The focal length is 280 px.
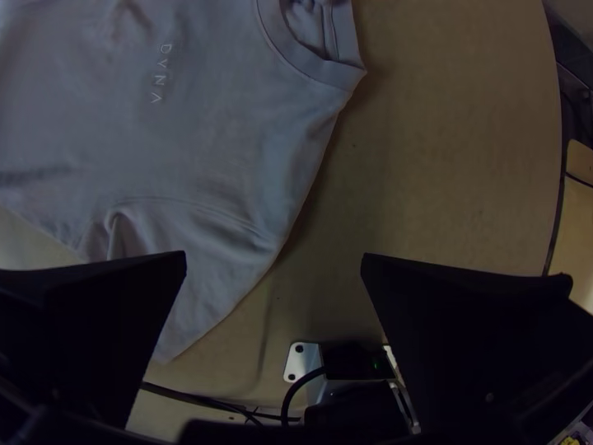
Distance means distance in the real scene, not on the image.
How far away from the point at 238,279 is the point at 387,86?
208mm

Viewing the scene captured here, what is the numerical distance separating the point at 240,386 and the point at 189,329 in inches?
3.50

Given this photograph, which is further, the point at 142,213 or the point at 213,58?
the point at 142,213

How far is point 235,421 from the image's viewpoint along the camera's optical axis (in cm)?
28.2

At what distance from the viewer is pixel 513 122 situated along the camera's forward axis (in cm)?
22.1

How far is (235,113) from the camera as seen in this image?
8.25 inches

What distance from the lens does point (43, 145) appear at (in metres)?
0.202

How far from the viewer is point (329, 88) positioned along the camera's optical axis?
7.62 inches

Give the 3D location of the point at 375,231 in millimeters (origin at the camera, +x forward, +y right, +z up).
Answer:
(236, 67, -9)

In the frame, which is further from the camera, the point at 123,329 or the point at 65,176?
the point at 65,176

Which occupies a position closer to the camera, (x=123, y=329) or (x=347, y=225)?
(x=123, y=329)

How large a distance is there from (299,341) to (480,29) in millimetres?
371

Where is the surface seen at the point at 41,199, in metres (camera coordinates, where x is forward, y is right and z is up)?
(0.213, -0.273, 0.014)

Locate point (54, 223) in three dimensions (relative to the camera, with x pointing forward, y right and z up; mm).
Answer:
(218, -252, -11)

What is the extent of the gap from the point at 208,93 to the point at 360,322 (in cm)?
24.5

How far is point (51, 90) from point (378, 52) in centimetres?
33.2

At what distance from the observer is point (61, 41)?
177mm

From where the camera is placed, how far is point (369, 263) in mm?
105

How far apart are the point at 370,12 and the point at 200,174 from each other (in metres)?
0.208

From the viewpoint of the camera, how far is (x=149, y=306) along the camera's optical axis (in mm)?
78

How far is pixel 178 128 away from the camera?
0.209 m
